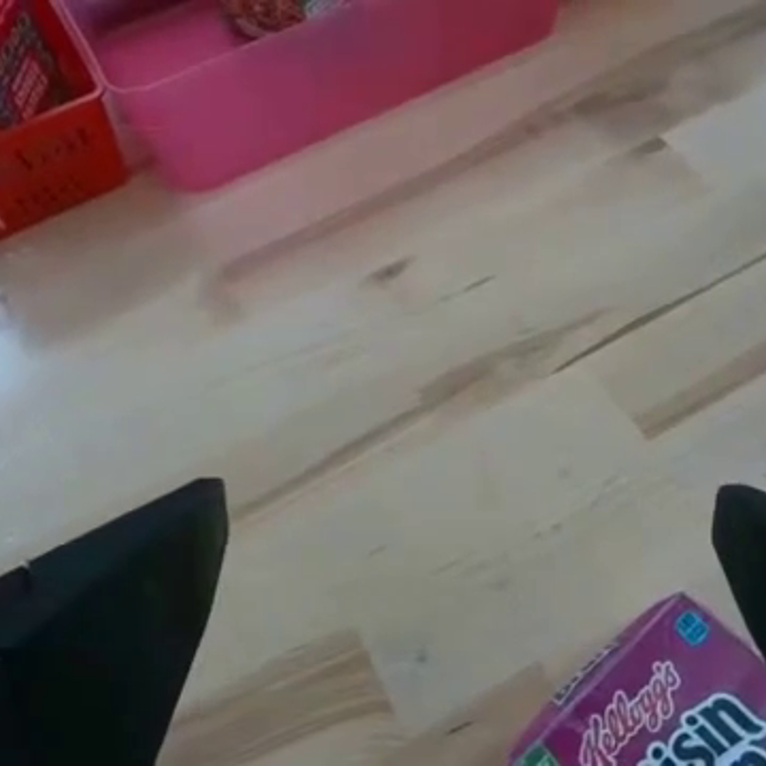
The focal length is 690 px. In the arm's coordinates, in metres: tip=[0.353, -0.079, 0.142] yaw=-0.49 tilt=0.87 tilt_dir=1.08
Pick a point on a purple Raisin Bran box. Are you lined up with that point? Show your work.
Purple Raisin Bran box: pixel (675, 705)
Where the gripper would land if lowered vertically: (442, 655)
Gap right in the image ≈ 0.059 m
Gap up in the image ≈ -0.019 m
Image right, in the arm's axes = (cos(yaw), sin(yaw)) = (cos(-0.49), sin(-0.49)) = (0.882, -0.471)
Image up, in the arm's axes = (-sin(yaw), cos(yaw)) = (0.471, 0.882)
Move = gap right * image right + gap up * image up = 0.059 * (0.882, -0.471) + (-0.019) * (0.471, 0.882) = (0.043, -0.045) m
Goal = tip + move = (0.353, -0.079) + (0.043, -0.045) = (0.396, -0.124) m
Length of the move = sqrt(0.043^2 + (-0.045)^2) = 0.062 m
Lined up (within 0.02 m)? 0.062 >= 0.02, so no
